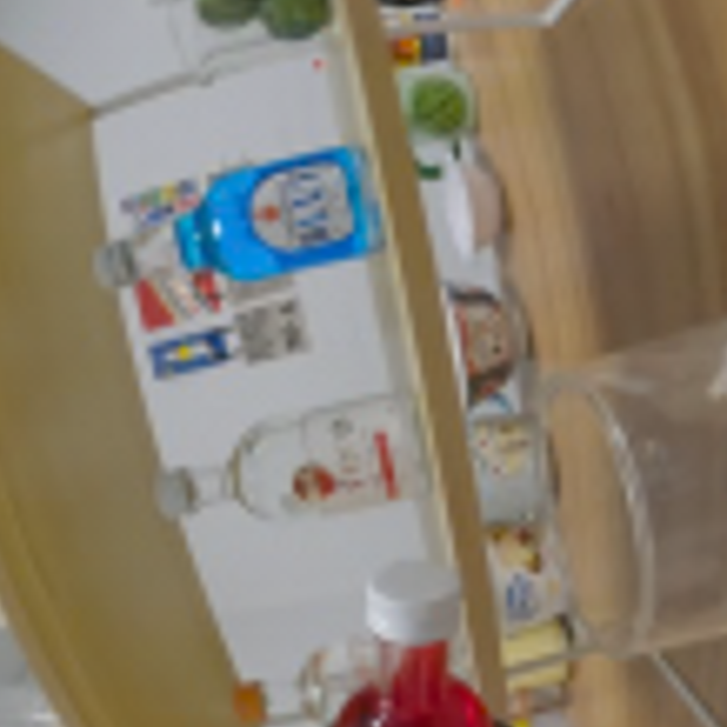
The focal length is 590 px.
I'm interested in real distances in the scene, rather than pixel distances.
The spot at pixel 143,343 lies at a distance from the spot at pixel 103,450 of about 183.8 cm.
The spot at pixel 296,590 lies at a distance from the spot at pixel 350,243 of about 213.7 cm.
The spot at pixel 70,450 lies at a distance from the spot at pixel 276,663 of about 175.5 cm.
